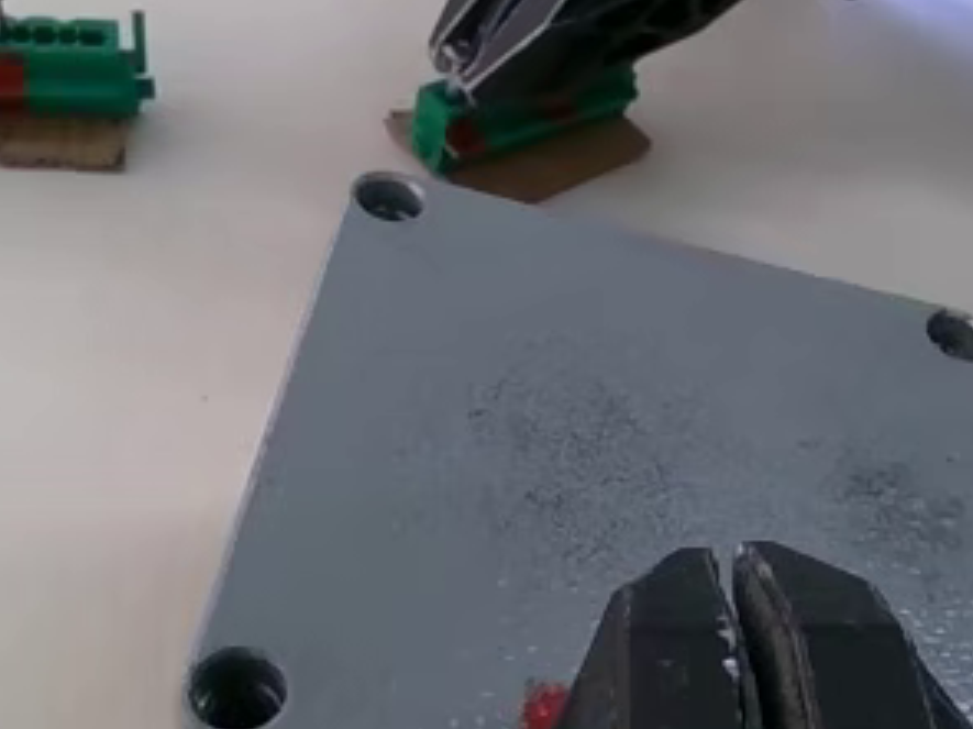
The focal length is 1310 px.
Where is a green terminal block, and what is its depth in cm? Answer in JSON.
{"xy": [460, 133], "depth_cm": 22.4}
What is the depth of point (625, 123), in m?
0.248
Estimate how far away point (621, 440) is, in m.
0.135
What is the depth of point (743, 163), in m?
0.254
